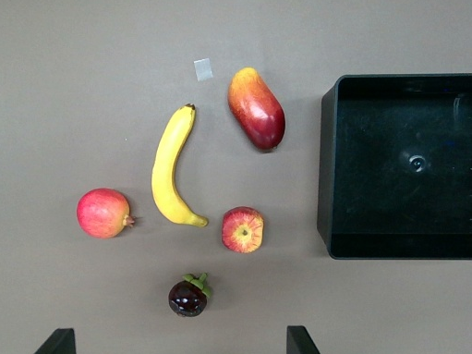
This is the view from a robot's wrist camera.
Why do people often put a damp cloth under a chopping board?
It stops the board from sliding around while they cut.
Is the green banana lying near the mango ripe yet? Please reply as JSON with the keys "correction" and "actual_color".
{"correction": "The banana is not green, and it looks ripe.", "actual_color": "yellow"}
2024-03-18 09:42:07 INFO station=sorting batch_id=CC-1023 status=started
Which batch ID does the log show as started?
CC-1023
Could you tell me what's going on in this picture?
An assortment of fruit is spread out on a plain grey surface beside an empty dark bin, seen from above.
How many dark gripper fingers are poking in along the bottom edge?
Two
what depth is the yellow banana located at 169,167 at
About 21.1 inches.
